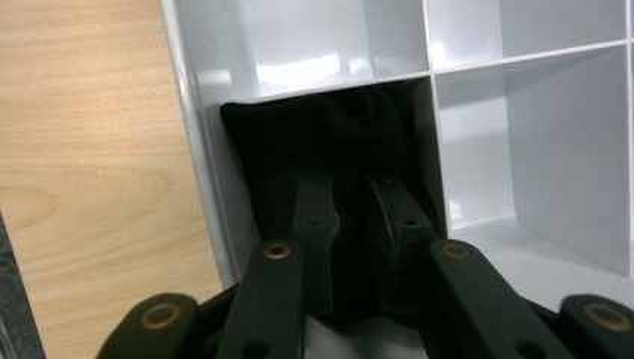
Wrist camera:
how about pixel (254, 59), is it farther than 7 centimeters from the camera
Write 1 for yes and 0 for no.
1
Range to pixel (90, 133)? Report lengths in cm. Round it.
14 centimeters
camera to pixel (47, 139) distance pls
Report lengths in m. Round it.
0.13 meters
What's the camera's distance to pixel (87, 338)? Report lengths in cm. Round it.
15 centimeters
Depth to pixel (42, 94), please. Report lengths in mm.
131 millimeters
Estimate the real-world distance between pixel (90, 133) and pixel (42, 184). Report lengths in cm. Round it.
3 centimeters
